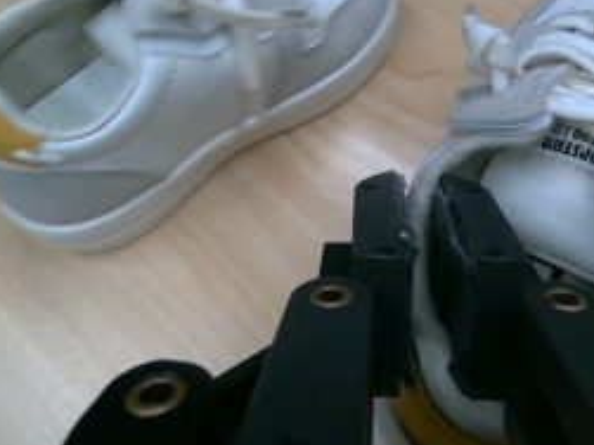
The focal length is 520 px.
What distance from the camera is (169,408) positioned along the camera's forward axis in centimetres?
6.1

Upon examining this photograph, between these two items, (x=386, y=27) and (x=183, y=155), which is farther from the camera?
(x=386, y=27)

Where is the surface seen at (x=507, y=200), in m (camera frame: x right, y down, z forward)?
(0.042, -0.004, 0.098)

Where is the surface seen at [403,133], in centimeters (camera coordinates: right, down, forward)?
(4.2, -3.5, 19.6)

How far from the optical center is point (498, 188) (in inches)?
3.97

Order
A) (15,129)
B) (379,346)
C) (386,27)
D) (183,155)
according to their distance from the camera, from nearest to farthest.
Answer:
(379,346) < (15,129) < (183,155) < (386,27)

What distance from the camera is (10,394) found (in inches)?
7.05

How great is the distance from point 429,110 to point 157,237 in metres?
0.113

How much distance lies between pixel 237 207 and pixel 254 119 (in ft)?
0.110

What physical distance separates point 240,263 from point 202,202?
0.094 feet

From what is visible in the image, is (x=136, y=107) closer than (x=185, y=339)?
Yes

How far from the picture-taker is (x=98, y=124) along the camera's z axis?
0.480 feet

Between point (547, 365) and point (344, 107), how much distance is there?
6.23 inches

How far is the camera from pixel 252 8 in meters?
0.154

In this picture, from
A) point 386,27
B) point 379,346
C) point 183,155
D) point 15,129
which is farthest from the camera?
point 386,27

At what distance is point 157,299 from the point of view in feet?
0.605

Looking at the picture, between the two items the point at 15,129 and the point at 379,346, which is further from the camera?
the point at 15,129

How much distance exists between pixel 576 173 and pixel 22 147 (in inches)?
5.23

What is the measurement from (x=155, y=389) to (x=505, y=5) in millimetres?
219

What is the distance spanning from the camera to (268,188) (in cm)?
19.5

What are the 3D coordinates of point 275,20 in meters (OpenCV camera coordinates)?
(-0.006, -0.062, 0.157)

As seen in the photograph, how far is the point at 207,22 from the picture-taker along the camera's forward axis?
148 millimetres

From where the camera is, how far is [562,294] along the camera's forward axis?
0.227 feet
